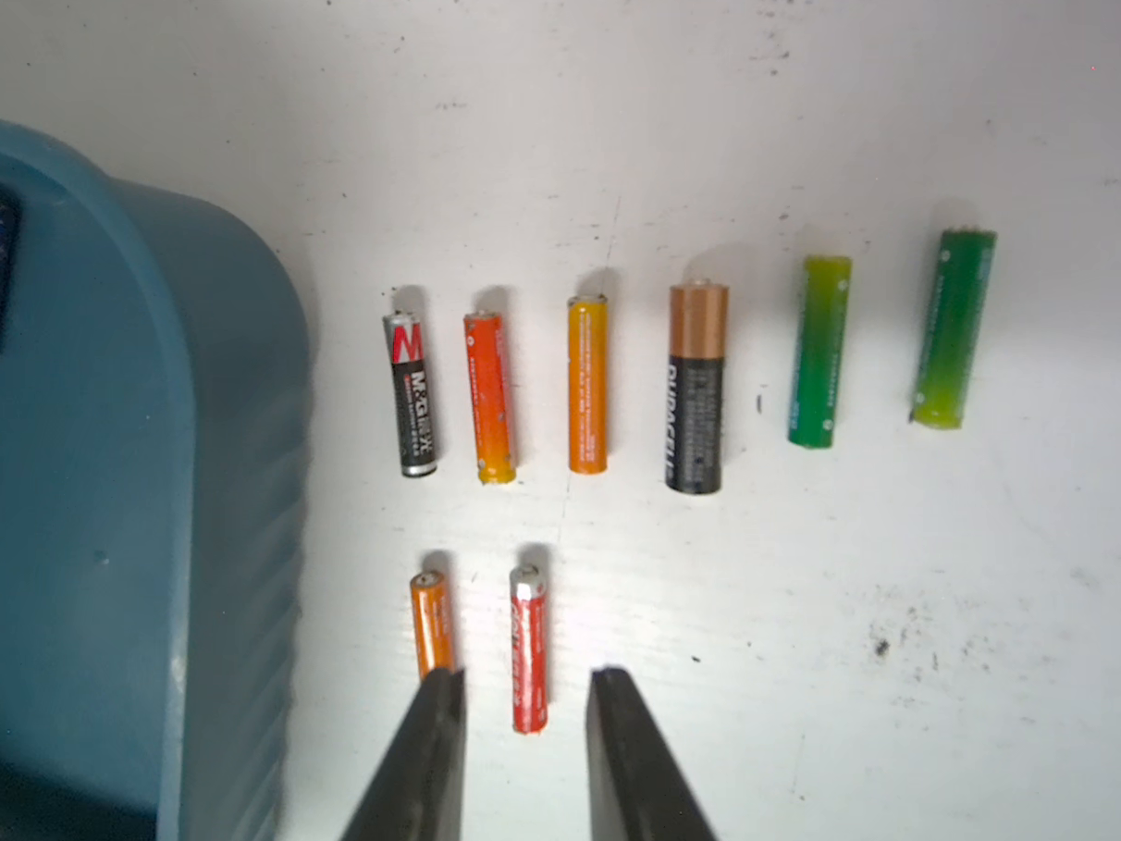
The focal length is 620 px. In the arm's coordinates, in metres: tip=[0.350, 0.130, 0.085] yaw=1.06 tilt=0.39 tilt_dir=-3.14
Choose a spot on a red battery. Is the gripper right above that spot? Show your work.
Red battery: at (523, 580)
Going straight down, the gripper lands at: (566, 509)
Gap right in the picture: about -0.010 m
Gap up in the picture: about -0.017 m
Picture right, in the arm's axes = (cos(yaw), sin(yaw)) = (cos(1.06), sin(1.06)) = (0.489, 0.872)
Picture up, in the arm's axes = (-sin(yaw), cos(yaw)) = (-0.872, 0.489)
Move = gap right * picture right + gap up * picture up = -0.010 * (0.489, 0.872) + (-0.017) * (-0.872, 0.489) = (0.010, -0.017) m
Target = tip + move = (0.350, 0.130) + (0.010, -0.017) = (0.360, 0.113) m
Length of the move = sqrt(0.010^2 + (-0.017)^2) = 0.01972 m
Lined up (within 0.02 m)? 0.01972 < 0.02, so yes
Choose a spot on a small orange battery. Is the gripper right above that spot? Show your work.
Small orange battery: at (486, 357)
Going straight down, the gripper lands at: (566, 509)
Gap right in the picture: about -0.020 m
Gap up in the picture: about 0.040 m
Picture right, in the arm's axes = (cos(yaw), sin(yaw)) = (cos(1.06), sin(1.06)) = (0.489, 0.872)
Picture up, in the arm's axes = (-sin(yaw), cos(yaw)) = (-0.872, 0.489)
Move = gap right * picture right + gap up * picture up = -0.020 * (0.489, 0.872) + 0.040 * (-0.872, 0.489) = (-0.045, 0.002) m
Target = tip + move = (0.350, 0.130) + (-0.045, 0.002) = (0.305, 0.132) m
Length of the move = sqrt((-0.045)^2 + 0.002^2) = 0.045 m
Lined up (within 0.02 m)? 0.045 >= 0.02, so no
